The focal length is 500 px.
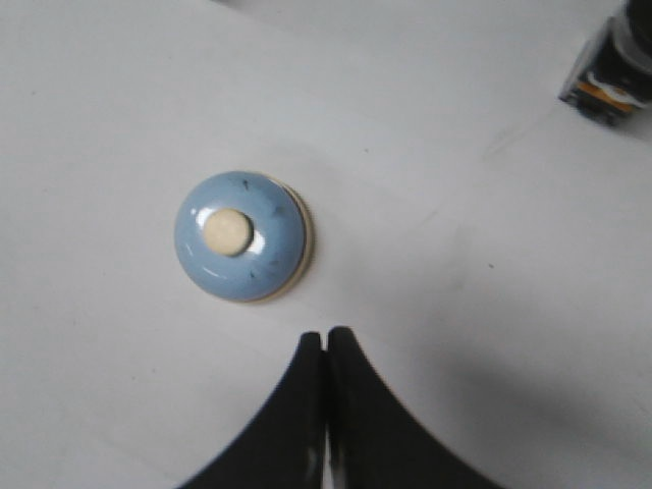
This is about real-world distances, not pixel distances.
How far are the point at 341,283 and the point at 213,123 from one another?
4.13 inches

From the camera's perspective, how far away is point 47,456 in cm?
24.8

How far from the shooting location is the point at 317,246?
0.25 meters

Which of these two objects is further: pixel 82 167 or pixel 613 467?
pixel 82 167

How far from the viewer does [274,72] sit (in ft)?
0.85

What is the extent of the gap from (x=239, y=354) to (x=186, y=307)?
3.5 cm

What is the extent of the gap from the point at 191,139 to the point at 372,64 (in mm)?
100

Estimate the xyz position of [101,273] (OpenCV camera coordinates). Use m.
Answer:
(-0.112, 0.021, 0.255)

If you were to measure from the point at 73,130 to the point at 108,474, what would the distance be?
17.3 centimetres

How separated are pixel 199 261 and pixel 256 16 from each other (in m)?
0.13

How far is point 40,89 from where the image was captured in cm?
26.9

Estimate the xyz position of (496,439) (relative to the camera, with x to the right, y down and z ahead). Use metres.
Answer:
(0.081, 0.096, 0.234)

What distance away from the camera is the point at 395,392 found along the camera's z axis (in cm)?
24.0

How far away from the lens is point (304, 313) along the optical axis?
0.25m

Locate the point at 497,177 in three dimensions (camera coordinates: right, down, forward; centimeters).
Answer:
(8.5, -2.7, 24.5)

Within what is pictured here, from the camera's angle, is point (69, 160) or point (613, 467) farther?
point (69, 160)

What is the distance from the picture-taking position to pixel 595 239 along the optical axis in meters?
0.24

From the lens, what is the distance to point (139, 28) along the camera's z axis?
0.877 ft

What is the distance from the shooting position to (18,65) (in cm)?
27.1

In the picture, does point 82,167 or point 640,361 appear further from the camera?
point 82,167

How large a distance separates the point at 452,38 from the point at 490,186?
3.04 inches
